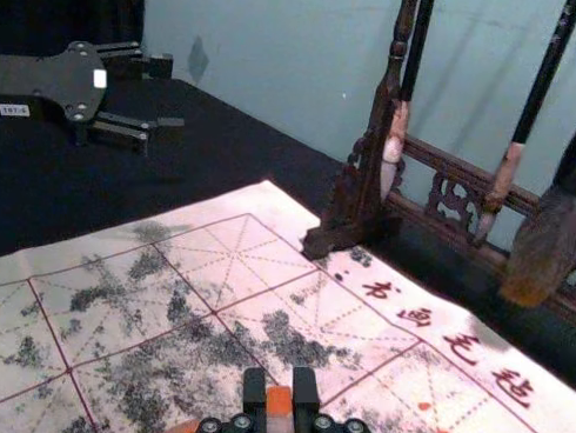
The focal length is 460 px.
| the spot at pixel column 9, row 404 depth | 23.6 cm |
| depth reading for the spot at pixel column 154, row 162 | 51.1 cm |
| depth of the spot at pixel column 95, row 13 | 83.2 cm |
